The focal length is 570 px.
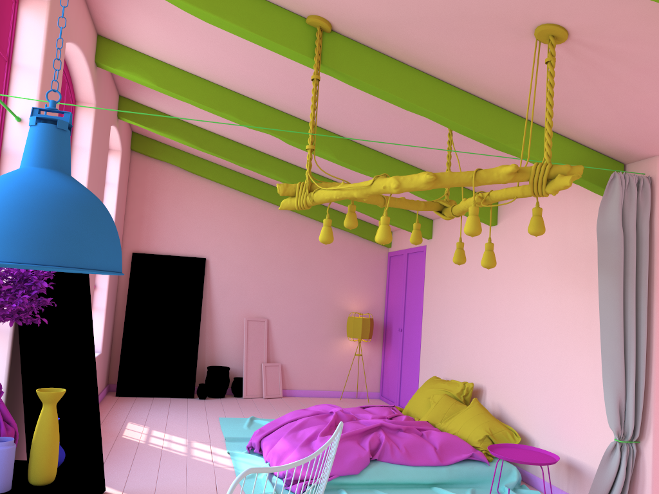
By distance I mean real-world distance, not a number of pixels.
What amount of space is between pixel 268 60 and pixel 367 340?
6.06 meters

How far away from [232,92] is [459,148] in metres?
2.41

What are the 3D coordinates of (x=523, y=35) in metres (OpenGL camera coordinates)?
(1.18, 1.33, -3.48)

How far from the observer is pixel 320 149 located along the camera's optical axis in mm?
6152

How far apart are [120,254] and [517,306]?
16.5ft

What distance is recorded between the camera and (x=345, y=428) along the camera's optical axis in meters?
5.74

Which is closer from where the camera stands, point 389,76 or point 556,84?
point 556,84

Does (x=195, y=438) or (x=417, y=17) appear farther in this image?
(x=195, y=438)

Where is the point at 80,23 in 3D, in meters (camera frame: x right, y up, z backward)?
(-2.13, 1.97, -4.89)

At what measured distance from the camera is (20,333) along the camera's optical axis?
139 inches

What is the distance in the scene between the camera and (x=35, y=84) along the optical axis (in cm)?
390

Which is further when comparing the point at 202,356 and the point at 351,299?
the point at 351,299

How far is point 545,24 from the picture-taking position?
330 centimetres

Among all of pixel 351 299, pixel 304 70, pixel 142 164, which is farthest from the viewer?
pixel 351 299

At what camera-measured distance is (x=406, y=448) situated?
17.6ft

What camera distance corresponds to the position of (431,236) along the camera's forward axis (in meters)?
8.36

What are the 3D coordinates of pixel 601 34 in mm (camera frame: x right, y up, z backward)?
(1542, 1244, -3237)

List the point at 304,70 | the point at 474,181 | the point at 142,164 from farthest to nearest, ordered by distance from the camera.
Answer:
the point at 142,164
the point at 304,70
the point at 474,181

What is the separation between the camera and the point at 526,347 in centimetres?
583

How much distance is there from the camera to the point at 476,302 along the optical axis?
22.7 feet

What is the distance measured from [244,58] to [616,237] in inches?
136

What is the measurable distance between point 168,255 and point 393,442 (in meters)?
5.25

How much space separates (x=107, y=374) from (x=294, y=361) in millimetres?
2949
